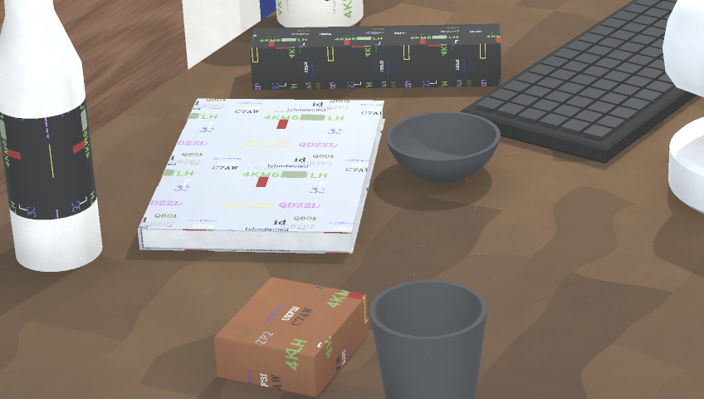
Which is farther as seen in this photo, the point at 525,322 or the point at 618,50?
the point at 618,50

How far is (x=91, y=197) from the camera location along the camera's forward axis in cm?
134.8

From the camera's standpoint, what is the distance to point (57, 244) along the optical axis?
1.34 metres

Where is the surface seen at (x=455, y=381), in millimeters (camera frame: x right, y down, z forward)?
(58, 103, 1117)

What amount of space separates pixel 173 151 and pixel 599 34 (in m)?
0.39

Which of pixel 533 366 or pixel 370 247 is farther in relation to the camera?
pixel 370 247

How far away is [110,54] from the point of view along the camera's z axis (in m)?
2.15

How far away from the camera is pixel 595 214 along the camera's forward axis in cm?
139.2

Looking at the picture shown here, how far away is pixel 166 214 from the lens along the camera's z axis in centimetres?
138.4

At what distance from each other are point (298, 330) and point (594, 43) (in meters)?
0.52

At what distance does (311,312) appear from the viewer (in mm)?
1229

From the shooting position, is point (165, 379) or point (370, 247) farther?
point (370, 247)

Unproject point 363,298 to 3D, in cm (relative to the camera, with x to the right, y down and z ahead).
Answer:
(0.7, 6.2, 124.2)

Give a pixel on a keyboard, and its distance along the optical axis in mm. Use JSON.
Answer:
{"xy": [592, 88], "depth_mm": 1544}

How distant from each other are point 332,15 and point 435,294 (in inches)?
22.98

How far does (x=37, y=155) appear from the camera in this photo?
4.302ft

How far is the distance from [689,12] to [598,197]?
0.15 metres

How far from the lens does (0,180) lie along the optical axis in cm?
202.1
